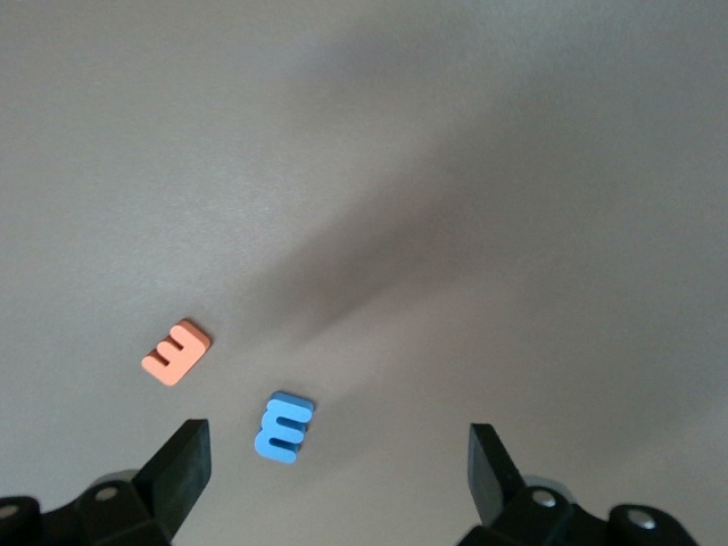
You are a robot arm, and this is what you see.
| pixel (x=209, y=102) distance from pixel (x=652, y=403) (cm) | 27.9 |
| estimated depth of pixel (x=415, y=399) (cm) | 24.0 |
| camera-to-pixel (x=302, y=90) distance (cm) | 19.6 |
